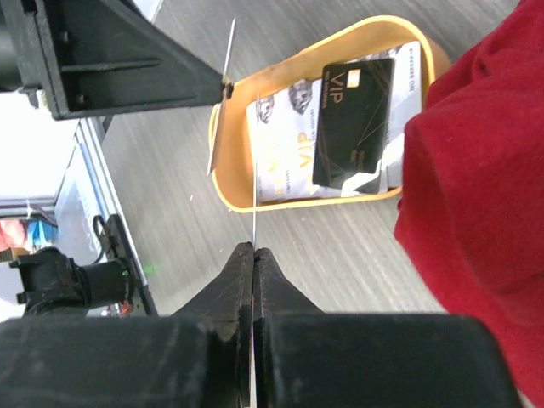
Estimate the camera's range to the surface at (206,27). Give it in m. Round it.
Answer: 0.38
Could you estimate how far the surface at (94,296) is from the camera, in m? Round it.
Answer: 0.48
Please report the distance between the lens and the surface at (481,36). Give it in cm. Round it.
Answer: 21
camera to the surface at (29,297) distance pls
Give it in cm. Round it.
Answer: 41
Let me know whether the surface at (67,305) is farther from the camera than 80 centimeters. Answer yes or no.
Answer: no
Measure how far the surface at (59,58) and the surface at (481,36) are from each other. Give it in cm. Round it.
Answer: 22
